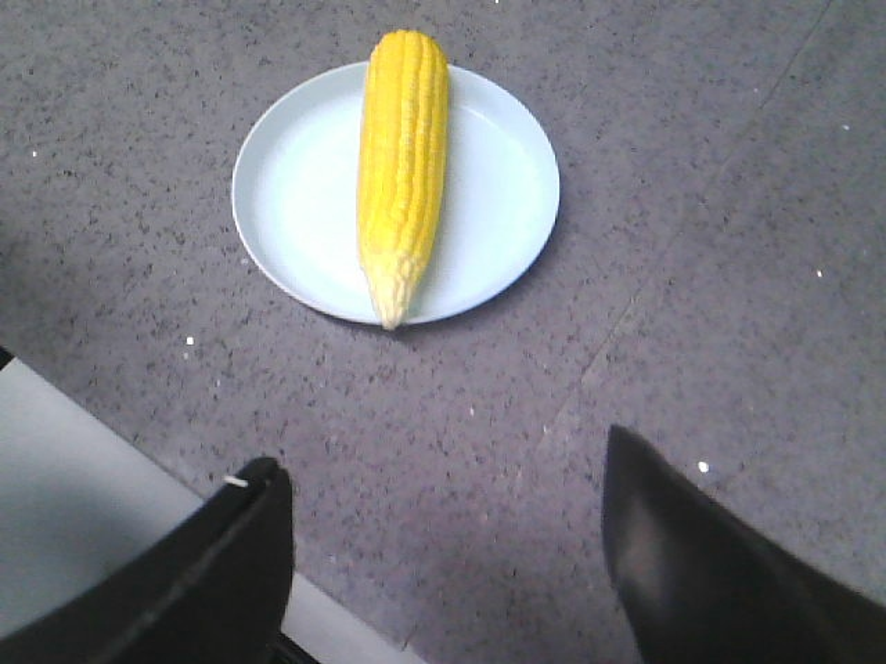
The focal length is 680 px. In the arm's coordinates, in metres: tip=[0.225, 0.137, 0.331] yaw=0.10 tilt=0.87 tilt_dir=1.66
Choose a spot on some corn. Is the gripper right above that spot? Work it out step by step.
Corn: pixel (407, 76)
Where the gripper would land: (452, 624)
Gap right in the picture ≈ -0.018 m
Gap up in the picture ≈ 0.269 m
Picture right, in the arm's axes = (cos(yaw), sin(yaw)) = (cos(0.10), sin(0.10)) = (0.995, 0.100)
Picture up, in the arm's axes = (-sin(yaw), cos(yaw)) = (-0.100, 0.995)
Move = gap right · picture right + gap up · picture up = -0.018 · (0.995, 0.100) + 0.269 · (-0.100, 0.995) = (-0.045, 0.266) m
Target = tip + move = (0.225, 0.137) + (-0.045, 0.266) = (0.180, 0.403) m
Length of the move = √((-0.045)² + 0.266²) = 0.270 m
Lined up (within 0.02 m)? 0.270 ≥ 0.02, so no
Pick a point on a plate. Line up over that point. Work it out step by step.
Plate: pixel (294, 187)
Where the gripper would land: (452, 624)
Gap right in the picture ≈ -0.088 m
Gap up in the picture ≈ 0.235 m
Picture right, in the arm's axes = (cos(yaw), sin(yaw)) = (cos(0.10), sin(0.10)) = (0.995, 0.100)
Picture up, in the arm's axes = (-sin(yaw), cos(yaw)) = (-0.100, 0.995)
Move = gap right · picture right + gap up · picture up = -0.088 · (0.995, 0.100) + 0.235 · (-0.100, 0.995) = (-0.111, 0.225) m
Target = tip + move = (0.225, 0.137) + (-0.111, 0.225) = (0.114, 0.362) m
Length of the move = √((-0.111)² + 0.225²) = 0.251 m
Lined up already (within 0.02 m)? 0.251 ≥ 0.02, so no
